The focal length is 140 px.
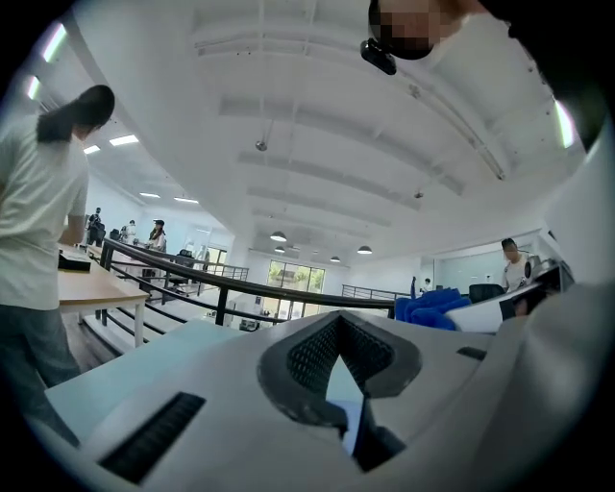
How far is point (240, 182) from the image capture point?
4221 millimetres

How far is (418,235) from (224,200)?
6.189 meters

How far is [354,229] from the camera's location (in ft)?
19.842

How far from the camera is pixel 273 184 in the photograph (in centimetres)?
432.3

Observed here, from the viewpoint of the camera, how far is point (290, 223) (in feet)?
20.374

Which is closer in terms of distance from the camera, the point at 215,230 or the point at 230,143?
the point at 230,143

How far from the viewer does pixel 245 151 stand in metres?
3.070

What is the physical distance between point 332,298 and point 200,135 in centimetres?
319.5

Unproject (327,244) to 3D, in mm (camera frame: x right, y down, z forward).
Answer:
(1068, 207, 7012)

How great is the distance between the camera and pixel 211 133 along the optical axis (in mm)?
2100

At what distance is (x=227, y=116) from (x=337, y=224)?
5182mm

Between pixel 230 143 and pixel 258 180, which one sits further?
pixel 258 180

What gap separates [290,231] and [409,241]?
497.6cm

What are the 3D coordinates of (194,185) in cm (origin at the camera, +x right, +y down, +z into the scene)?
(-209.3, -102.8, 220.8)

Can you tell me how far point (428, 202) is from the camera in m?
3.513

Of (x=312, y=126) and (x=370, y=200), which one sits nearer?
(x=312, y=126)

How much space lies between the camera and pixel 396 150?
2259mm
